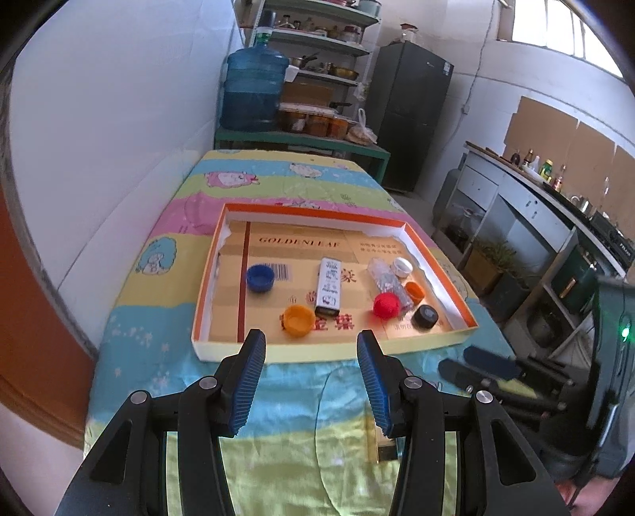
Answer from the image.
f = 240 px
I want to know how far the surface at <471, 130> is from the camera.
about 1.569 metres
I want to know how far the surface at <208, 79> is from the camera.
about 0.514 metres
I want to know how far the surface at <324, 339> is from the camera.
about 0.232 metres
